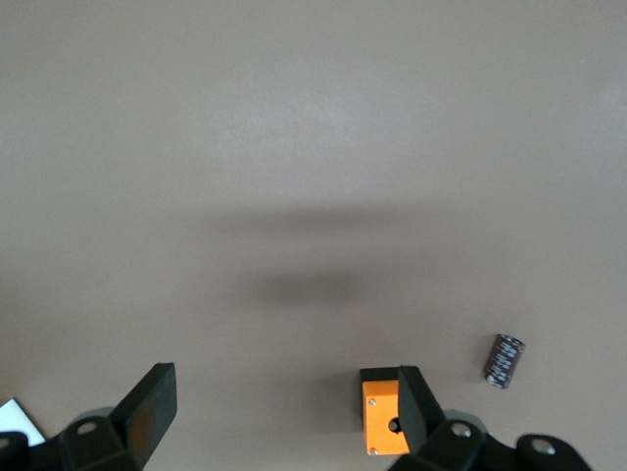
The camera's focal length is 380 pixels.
(1) Can you tell me the distance from the gripper's fingers to the small dark cylinder at pixel (507, 348) (metres)? Just the number.
Solution: 0.403
